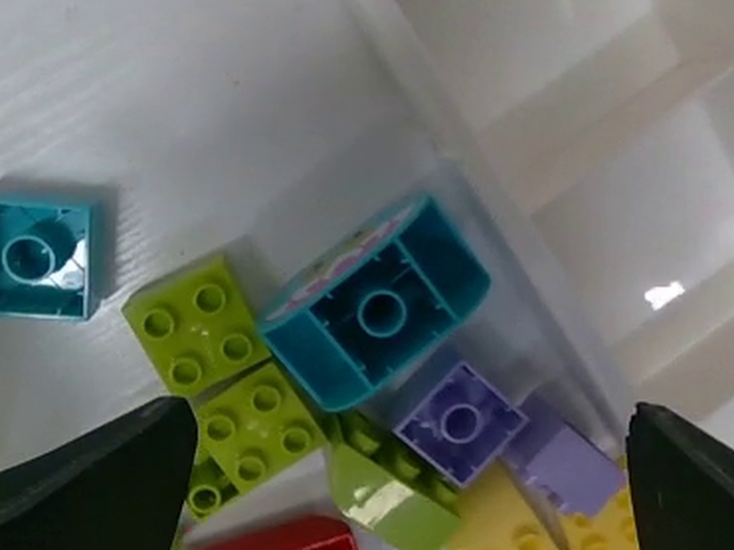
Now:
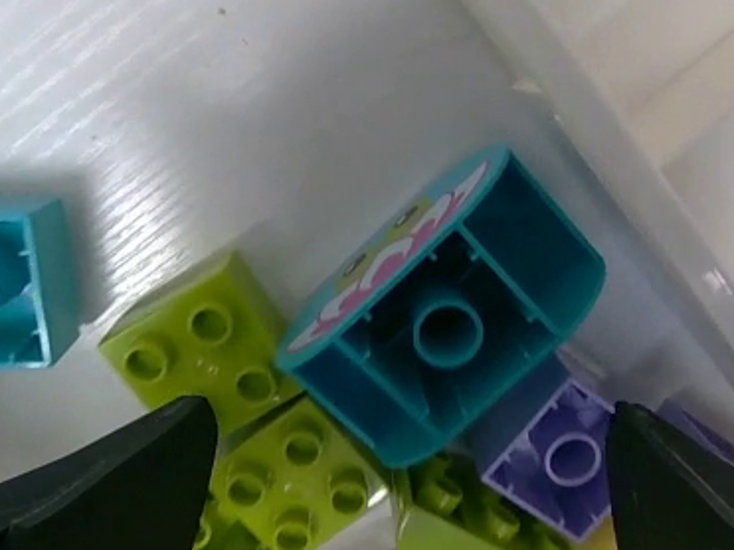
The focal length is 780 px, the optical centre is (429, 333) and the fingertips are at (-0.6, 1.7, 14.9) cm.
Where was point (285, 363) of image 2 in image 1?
[264, 328]
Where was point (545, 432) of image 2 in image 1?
[442, 400]
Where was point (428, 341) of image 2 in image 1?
[368, 318]
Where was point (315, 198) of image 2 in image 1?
[287, 219]
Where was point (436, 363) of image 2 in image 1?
[373, 333]
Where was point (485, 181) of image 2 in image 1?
[414, 212]
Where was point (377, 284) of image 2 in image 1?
[337, 275]
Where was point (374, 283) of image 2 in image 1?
[334, 275]
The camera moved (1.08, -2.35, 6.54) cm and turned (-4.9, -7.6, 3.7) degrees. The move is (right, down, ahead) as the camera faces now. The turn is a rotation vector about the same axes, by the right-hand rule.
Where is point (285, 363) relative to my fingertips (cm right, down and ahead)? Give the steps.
Same point in image 1: (264, 328)
Lens distortion: small
With the camera's turn undone = (264, 328) rotated by (4.9, 7.6, -3.7) degrees = (367, 269)
Shift in y = 269 − 363 = -94 px
Pixels from centre = 269 − 333 = -64 px
Depth = (focal length × move down − pixels from centre × move ahead) / shift = (780 × (-2.35) − (-64) × 6.54) / (-94) = (-1833 − (-418.56)) / (-94) = -1414.44 / (-94) = 15.0 cm
Right of the camera = (x − centre x) × depth / focal length = (285 − 429) × 15.0 / 780 = -2.8 cm
Down from the camera = (y − centre y) × depth / focal length = (363 − 333) × 15.0 / 780 = 0.6 cm
Offset = (right, down, depth) − fingertips = (-2.8, 0.6, 15.0) − (-0.6, 1.7, 14.9) = (-2.2, -1.1, 0.1) cm
Between the fingers? maybe
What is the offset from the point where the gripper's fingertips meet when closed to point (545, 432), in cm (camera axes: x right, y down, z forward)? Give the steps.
Same point in image 1: (442, 400)
Lens distortion: small
With the camera's turn undone = (442, 400) rotated by (4.9, 7.6, -3.7) degrees = (548, 329)
Shift in y = 329 − 432 = -103 px
Pixels from centre = 329 − 333 = -4 px
Depth = (focal length × move down − pixels from centre × move ahead) / shift = (780 × (-2.35) − (-4) × 6.54) / (-103) = (-1833 − (-26.16)) / (-103) = -1806.84 / (-103) = 17.5 cm
Right of the camera = (x − centre x) × depth / focal length = (545 − 429) × 17.5 / 780 = 2.6 cm
Down from the camera = (y − centre y) × depth / focal length = (432 − 333) × 17.5 / 780 = 2.2 cm
Offset = (right, down, depth) − fingertips = (2.6, 2.2, 17.5) − (-0.6, 1.7, 14.9) = (3.2, 0.5, 2.6) cm
Between the fingers? no
